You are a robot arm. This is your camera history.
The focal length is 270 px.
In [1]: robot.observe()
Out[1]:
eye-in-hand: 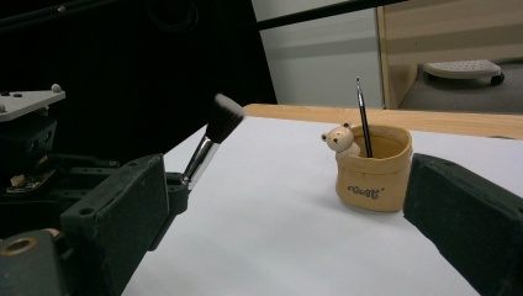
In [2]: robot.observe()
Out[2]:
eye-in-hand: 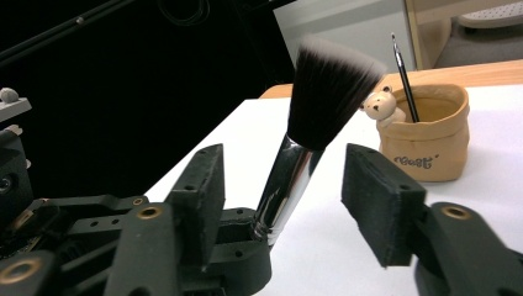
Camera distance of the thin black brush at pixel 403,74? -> I'd say 27.5 cm.
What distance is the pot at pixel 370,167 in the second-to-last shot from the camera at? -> Maybe 26.7 cm.
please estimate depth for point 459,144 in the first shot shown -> Close to 35.2 cm.
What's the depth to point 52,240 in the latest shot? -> 11.3 cm from the camera.
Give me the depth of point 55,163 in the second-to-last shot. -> Estimated at 19.8 cm.
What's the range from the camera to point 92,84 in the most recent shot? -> About 111.1 cm.
